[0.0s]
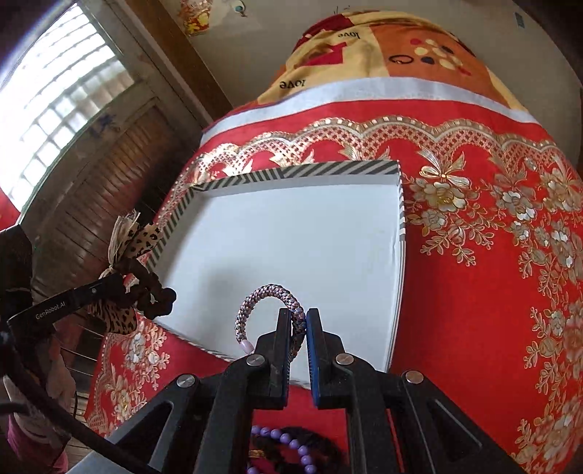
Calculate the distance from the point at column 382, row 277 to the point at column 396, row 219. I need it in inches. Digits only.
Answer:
2.6
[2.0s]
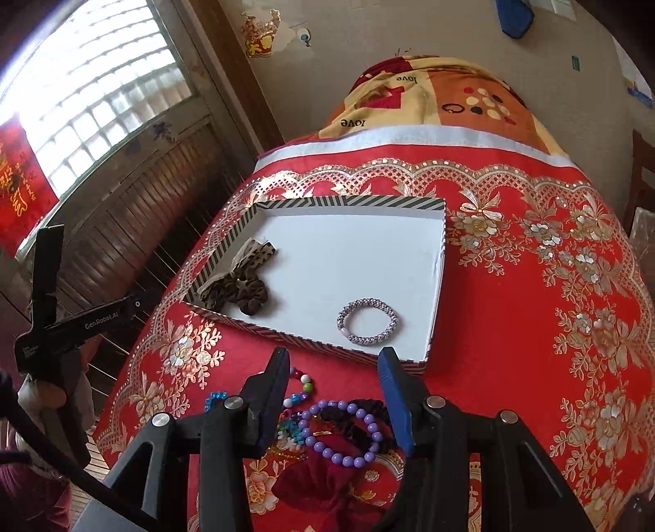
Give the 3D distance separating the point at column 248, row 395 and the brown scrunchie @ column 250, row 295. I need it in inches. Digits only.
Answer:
9.5
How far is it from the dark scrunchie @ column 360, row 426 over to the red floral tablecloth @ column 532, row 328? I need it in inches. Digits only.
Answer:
7.9
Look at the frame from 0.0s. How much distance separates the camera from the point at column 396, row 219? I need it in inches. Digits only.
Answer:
8.3
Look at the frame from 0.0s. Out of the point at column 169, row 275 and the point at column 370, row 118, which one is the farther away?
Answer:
point at column 169, row 275
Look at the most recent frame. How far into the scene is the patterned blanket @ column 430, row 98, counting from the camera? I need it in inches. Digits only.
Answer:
16.1
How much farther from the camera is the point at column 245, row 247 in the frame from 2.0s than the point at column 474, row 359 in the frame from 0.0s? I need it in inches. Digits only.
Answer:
9.1
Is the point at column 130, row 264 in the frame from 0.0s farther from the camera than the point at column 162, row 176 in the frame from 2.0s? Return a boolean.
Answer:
False
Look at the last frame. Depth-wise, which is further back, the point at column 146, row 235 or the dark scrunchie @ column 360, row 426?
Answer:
point at column 146, row 235
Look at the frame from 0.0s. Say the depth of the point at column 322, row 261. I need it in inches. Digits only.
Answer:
8.7
